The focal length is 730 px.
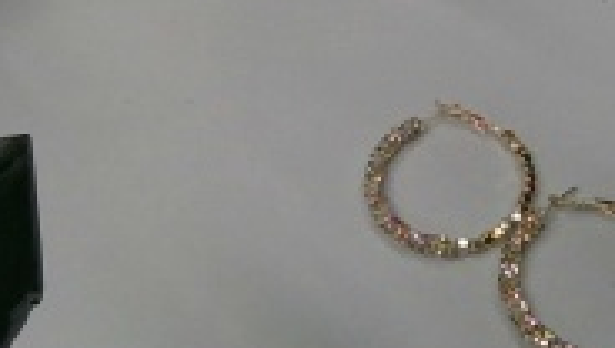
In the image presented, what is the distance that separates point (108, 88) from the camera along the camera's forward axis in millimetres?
241

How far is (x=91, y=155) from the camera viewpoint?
8.84 inches

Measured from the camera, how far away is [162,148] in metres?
0.219

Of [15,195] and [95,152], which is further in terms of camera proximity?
[95,152]

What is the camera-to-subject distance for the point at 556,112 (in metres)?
0.189

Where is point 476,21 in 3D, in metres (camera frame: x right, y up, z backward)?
(0.051, 0.046, -0.215)

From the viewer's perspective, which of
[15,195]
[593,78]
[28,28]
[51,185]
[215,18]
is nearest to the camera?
[15,195]

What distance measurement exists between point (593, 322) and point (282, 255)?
0.242 ft

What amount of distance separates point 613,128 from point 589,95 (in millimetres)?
12

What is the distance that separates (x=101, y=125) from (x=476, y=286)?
0.128m

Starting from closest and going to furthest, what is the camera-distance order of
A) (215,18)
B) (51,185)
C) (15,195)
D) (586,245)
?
(15,195)
(586,245)
(51,185)
(215,18)

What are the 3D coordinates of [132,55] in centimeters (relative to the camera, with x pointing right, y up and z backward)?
(-6.0, 4.1, -24.8)

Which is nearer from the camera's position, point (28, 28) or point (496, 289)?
point (496, 289)

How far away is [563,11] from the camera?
20.9 cm

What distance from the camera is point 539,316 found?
16.0 cm

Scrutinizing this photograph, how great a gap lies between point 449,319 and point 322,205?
4.5 cm

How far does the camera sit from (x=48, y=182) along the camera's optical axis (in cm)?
22.4

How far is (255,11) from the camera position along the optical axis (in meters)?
0.245

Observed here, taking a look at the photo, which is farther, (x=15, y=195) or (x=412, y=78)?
(x=412, y=78)

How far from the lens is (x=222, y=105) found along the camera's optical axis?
0.223m

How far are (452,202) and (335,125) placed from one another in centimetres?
4.3

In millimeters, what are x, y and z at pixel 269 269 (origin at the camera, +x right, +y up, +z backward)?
(-9, -23, -184)
